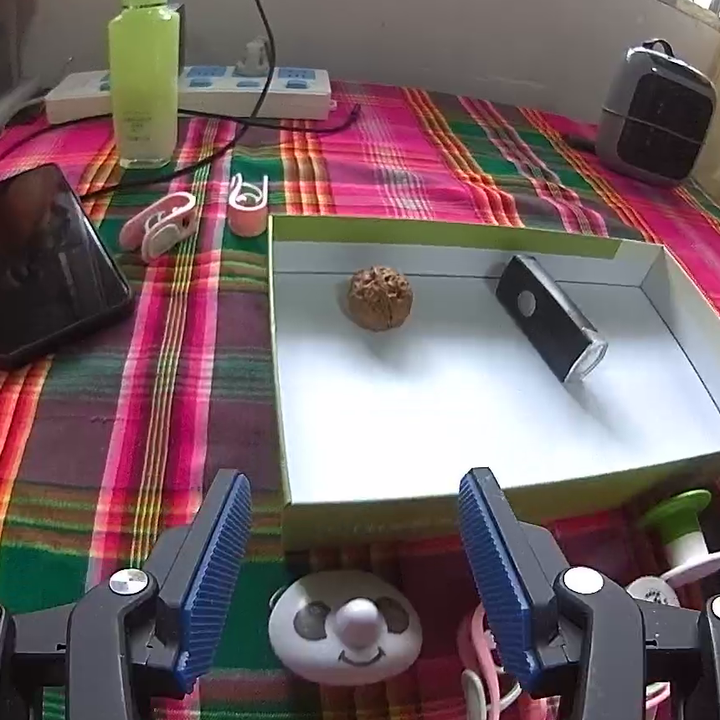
Query: If a hand at the photo's centre reaches for the black case at (551, 317), does it go right or left?
Result: Right
Query: After a 90-degree counterclockwise rotation of the image, is the green bottle at (142, 58) positioned above or below the white face toy?
Result: Below
Query: If pixel rows were numbered from the bottom of the photo upward, which of the pink clip or the walnut would sit on a lower-numbered row?
Result: The pink clip
Query: Would a camera move just long enough to touch the phone be too short to touch the white face toy?
Result: No
Query: Suppose someone insists the phone is not farther from the camera than the white face toy. Are they wrong or right?
Result: Wrong
Query: From the viewpoint of someone facing the lens, which side is the white face toy on when compared to the pink clip, left or right?
Result: Right
